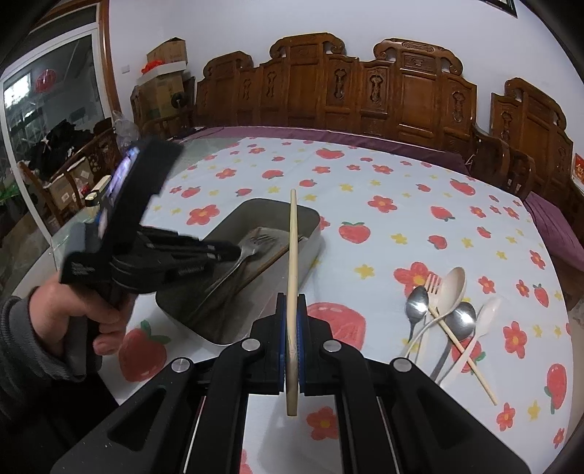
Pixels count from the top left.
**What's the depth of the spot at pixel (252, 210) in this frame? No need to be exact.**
33cm

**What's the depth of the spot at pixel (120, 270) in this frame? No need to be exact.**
11cm

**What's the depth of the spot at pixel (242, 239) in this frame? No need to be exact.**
34cm

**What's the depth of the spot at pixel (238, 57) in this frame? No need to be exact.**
123cm

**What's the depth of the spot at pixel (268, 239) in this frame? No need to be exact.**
34cm

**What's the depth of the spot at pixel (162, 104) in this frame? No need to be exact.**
140cm

